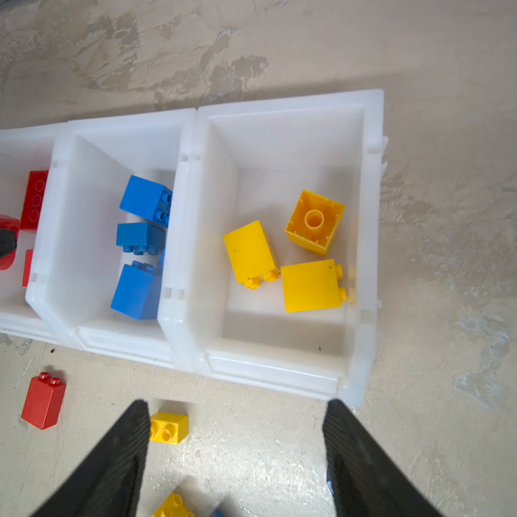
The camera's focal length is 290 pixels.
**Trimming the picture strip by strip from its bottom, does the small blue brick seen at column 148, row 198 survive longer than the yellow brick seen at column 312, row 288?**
Yes

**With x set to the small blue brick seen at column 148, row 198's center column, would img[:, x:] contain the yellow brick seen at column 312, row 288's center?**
Yes

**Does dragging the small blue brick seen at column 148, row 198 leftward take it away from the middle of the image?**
Yes

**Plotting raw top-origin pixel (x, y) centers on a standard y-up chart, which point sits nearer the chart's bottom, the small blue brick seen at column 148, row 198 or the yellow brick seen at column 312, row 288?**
The small blue brick

